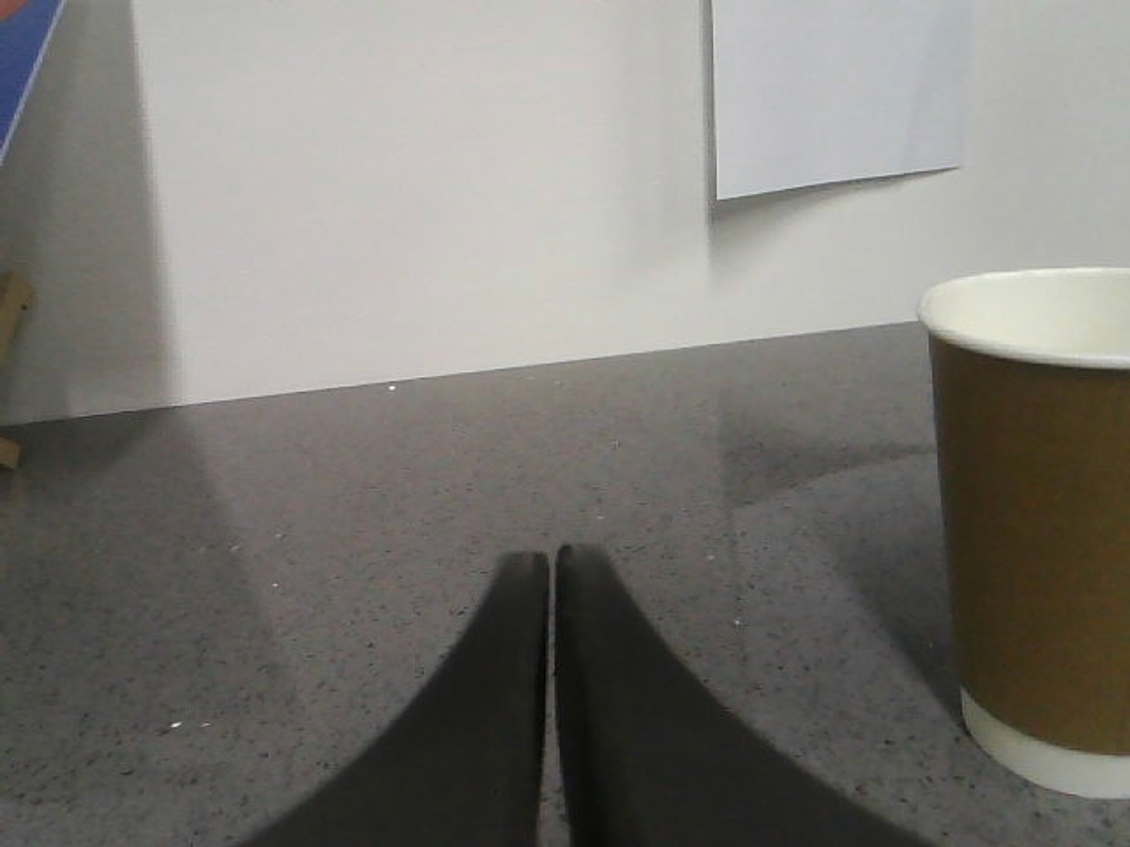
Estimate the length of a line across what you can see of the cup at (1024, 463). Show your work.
Actual size ≈ 14.6 cm
Opposite edges: (1024, 270), (1024, 779)
Size in pixels = 779 - 270 = 509 px
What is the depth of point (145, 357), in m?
0.671
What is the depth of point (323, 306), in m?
0.664
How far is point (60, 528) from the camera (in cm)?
45.9
